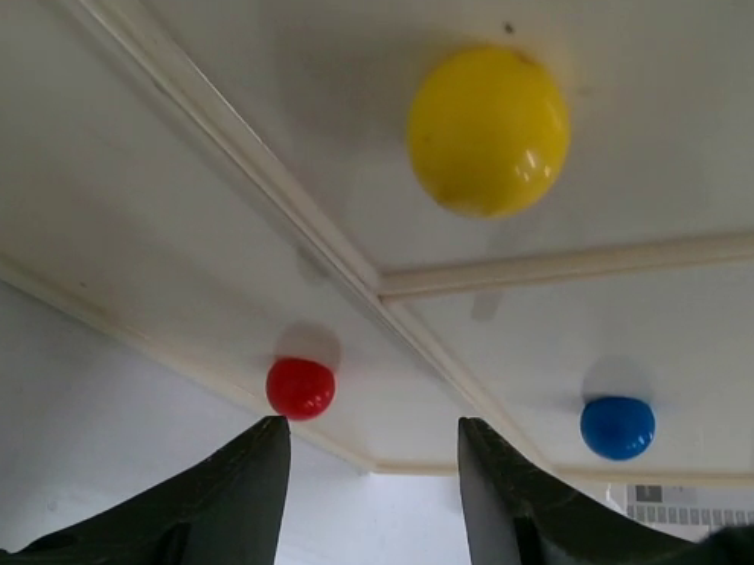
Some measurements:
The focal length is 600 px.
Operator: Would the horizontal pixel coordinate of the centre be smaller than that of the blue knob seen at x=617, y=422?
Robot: yes
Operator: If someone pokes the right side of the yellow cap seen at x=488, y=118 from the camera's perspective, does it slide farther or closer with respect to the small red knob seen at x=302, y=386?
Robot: closer
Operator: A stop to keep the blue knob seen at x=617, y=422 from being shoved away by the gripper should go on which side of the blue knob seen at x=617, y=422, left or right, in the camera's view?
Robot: right
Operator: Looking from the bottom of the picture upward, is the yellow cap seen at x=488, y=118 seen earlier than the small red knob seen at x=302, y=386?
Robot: no
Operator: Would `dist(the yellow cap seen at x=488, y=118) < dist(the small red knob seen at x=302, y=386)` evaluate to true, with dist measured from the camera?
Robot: yes
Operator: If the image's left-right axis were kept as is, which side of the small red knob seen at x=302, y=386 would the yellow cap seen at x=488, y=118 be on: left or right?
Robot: right
